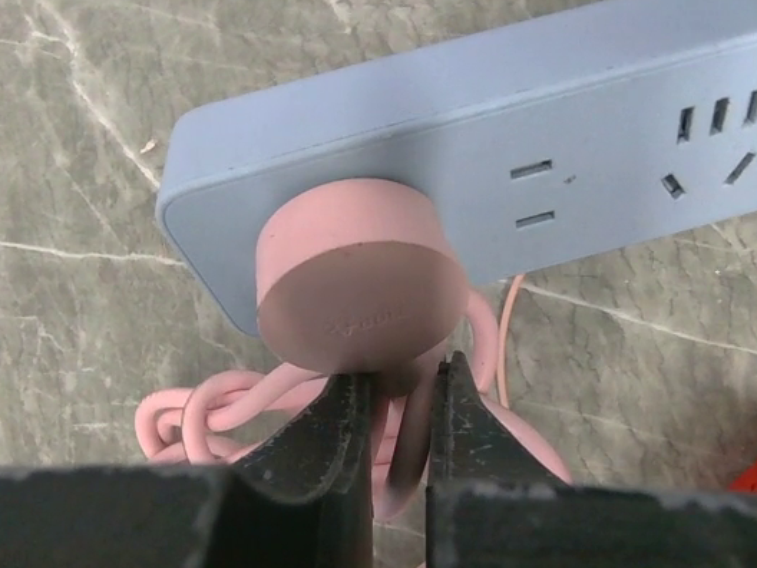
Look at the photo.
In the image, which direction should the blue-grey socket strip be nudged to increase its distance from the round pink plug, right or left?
Right.
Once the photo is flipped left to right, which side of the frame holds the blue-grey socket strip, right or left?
Left.
